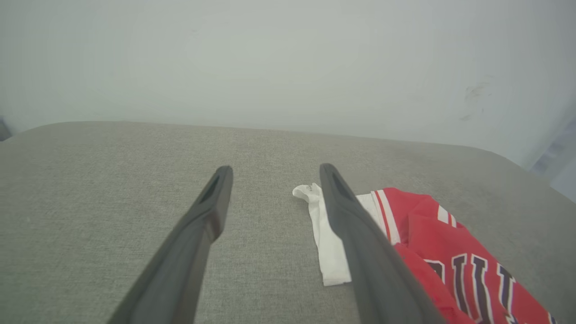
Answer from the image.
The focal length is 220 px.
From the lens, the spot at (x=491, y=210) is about 12.9 inches away.
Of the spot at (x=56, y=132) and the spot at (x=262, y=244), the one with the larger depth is the spot at (x=56, y=132).
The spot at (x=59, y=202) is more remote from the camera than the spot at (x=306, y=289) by 1.5 inches.
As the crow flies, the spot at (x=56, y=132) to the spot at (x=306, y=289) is 19.3 inches.
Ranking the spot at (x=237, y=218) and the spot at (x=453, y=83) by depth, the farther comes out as the spot at (x=453, y=83).
